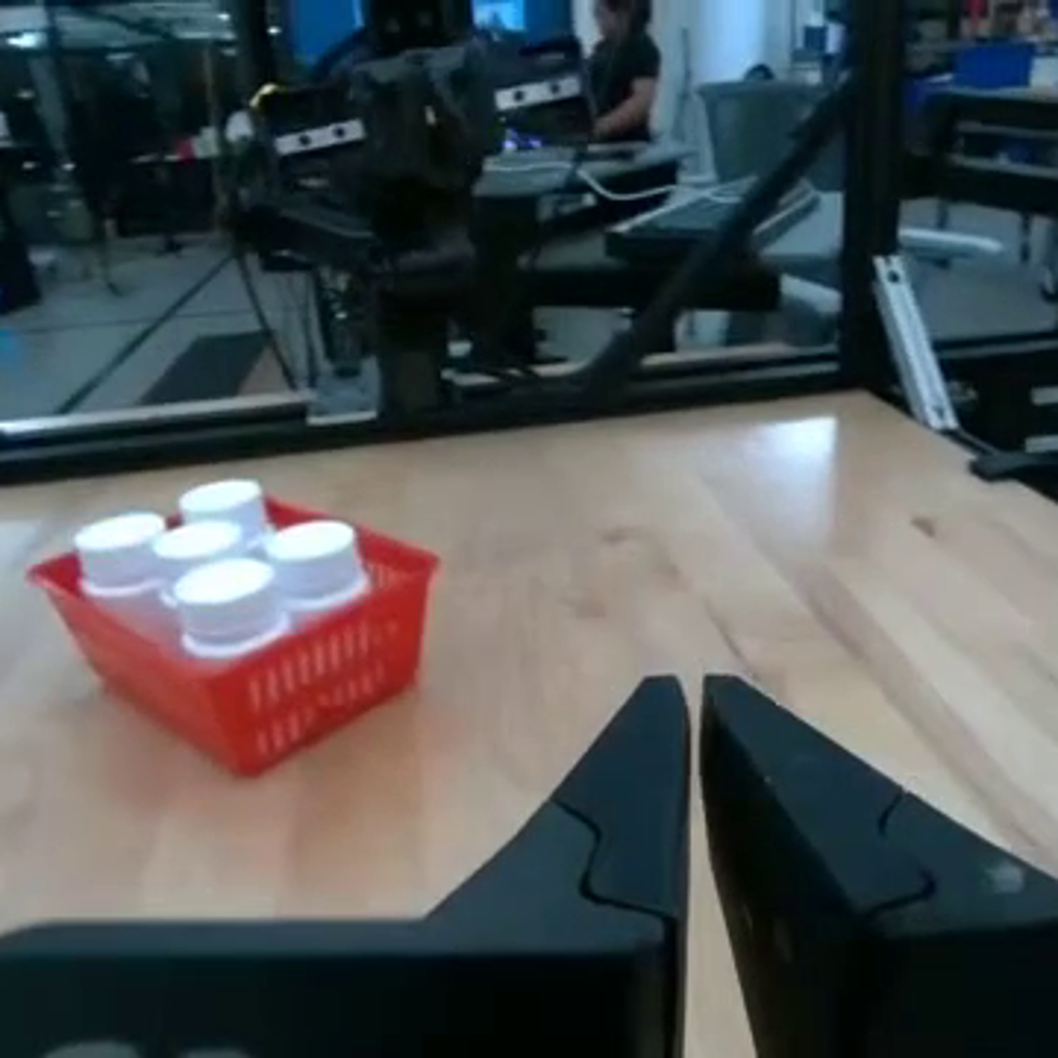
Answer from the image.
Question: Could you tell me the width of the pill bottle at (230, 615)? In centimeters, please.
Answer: About 3.7 cm

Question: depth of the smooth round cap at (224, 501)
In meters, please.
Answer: About 0.429 m

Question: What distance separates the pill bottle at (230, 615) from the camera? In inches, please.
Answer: About 13.9 in

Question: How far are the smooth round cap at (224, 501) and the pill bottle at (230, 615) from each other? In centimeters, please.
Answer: About 9.4 cm

